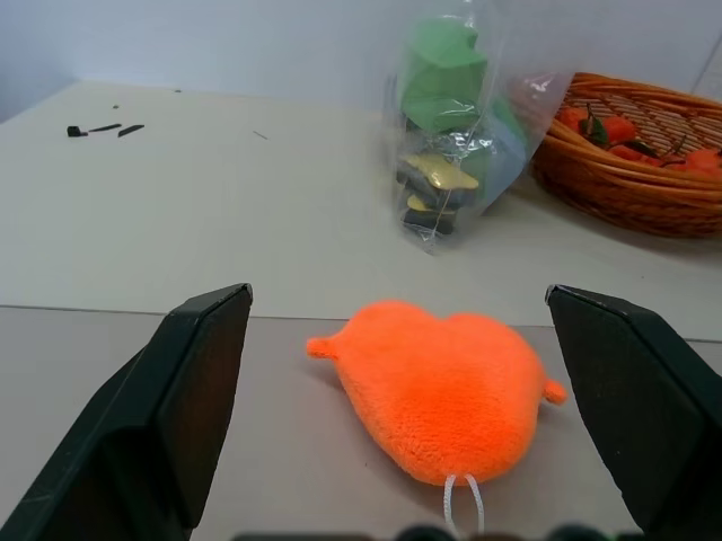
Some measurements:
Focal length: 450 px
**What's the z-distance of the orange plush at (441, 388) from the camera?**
0.167 metres from the camera.

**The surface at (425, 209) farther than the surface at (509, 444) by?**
I'd say 0.172 metres.

